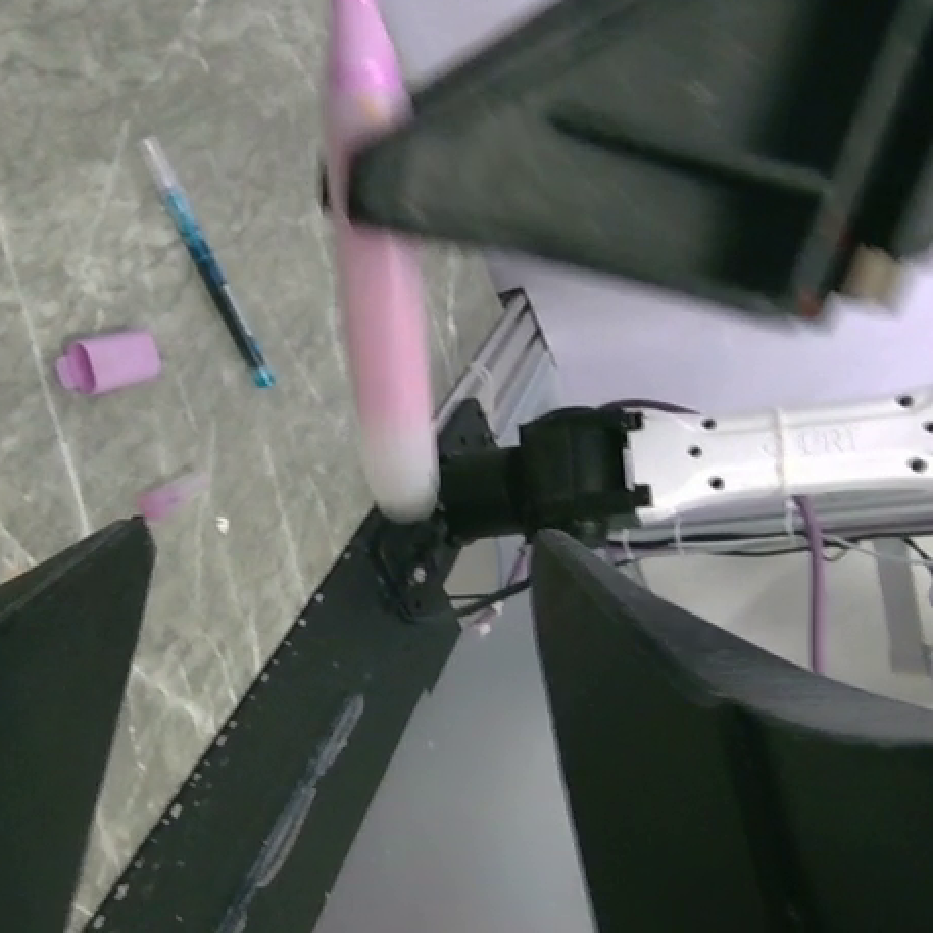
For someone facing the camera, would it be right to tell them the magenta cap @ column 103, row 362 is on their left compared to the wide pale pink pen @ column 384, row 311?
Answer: no
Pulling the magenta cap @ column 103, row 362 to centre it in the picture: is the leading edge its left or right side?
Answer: right
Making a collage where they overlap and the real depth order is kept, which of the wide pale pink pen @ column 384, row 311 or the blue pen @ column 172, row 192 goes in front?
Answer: the wide pale pink pen
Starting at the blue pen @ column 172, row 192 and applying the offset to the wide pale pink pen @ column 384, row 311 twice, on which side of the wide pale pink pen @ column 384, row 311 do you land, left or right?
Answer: right
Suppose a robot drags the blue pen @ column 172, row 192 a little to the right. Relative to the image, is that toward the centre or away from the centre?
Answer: toward the centre
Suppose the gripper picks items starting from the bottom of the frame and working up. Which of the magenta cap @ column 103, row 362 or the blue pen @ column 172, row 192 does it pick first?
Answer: the magenta cap
